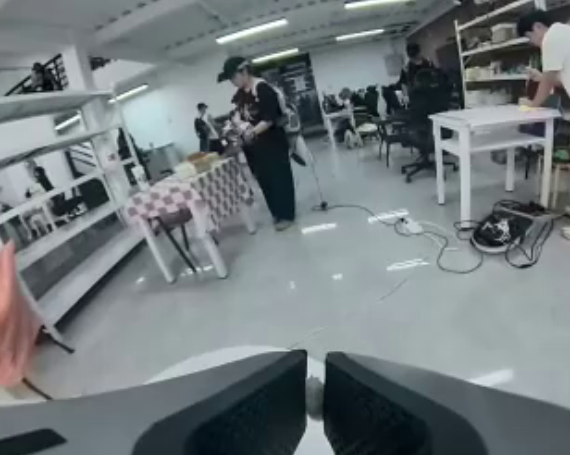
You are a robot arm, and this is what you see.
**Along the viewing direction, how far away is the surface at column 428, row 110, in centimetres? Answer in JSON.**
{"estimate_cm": 228.4}

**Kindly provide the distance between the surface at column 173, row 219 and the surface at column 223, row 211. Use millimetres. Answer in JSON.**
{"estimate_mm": 455}

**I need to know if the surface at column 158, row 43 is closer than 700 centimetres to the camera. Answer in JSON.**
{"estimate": true}

